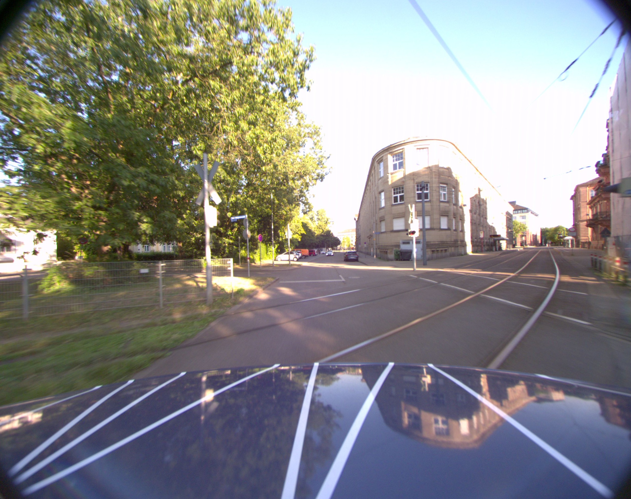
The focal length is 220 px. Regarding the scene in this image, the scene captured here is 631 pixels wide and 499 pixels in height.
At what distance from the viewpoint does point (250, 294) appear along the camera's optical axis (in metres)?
8.19

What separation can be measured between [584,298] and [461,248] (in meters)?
29.3

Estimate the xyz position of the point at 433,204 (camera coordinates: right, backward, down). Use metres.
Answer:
(15.17, -28.66, -6.11)

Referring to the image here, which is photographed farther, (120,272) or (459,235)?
(459,235)

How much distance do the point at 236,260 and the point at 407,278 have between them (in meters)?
21.1

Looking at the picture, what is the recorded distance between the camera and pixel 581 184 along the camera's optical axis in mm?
58163

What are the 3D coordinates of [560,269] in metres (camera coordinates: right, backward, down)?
(15.81, -14.41, 1.14)

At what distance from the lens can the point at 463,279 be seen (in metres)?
11.4

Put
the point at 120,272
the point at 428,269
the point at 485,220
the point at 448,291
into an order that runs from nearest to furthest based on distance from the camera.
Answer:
the point at 448,291 → the point at 120,272 → the point at 428,269 → the point at 485,220

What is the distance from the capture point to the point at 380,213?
33600mm

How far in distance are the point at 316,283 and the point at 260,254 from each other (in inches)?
870

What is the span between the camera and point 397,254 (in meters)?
27.9

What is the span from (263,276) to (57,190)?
9.69m

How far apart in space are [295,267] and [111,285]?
1440cm

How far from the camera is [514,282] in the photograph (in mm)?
9739

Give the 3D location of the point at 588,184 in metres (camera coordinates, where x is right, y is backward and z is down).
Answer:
(69.77, -56.90, -17.40)

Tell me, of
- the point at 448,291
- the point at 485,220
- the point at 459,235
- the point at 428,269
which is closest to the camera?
the point at 448,291

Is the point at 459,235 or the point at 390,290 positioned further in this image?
the point at 459,235

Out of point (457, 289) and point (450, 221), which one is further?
point (450, 221)

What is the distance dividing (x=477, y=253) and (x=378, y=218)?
1891 cm

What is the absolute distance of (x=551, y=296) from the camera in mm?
7239

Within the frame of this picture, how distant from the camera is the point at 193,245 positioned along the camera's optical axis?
67.5 feet

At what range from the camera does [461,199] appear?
34.3m
